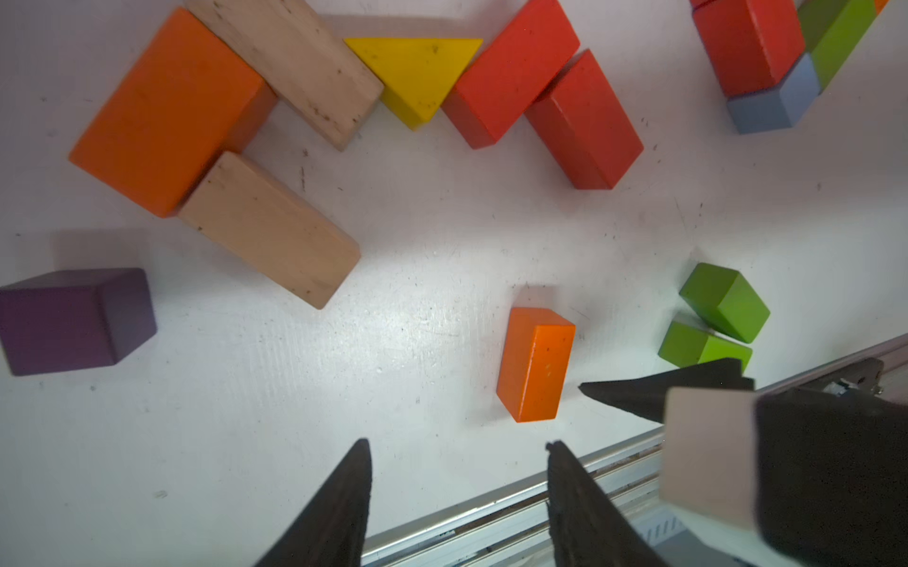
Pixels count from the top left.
(1) How far is the fingertip position from the small orange wooden brick at x=540, y=331? Give it in cm. Number only.
Solution: 9.9
(2) how far left or right do the fingers have to go to be in line with the purple wooden cube
Give it in cm. Number only. Positive means right.
Solution: -13.1
(3) sideways + vertical offset from gripper axis to the red wooden brick at x=528, y=54
Give it in cm. Number only. Positive means right and down.
Solution: 3.2, -10.7
(4) Along the gripper's pointing direction, would the red wooden brick at x=528, y=54 lie beyond a 20 cm advance?
Solution: nope
(5) How far in front of the end effector tip, along its axis, is the purple wooden cube? Give it in cm. Number only.
Solution: 3.1
(6) Tell me whether the purple wooden cube is above or below the gripper axis in the wrist view, and how far. Give it in cm. Number only. Positive means down.
Solution: -2.3
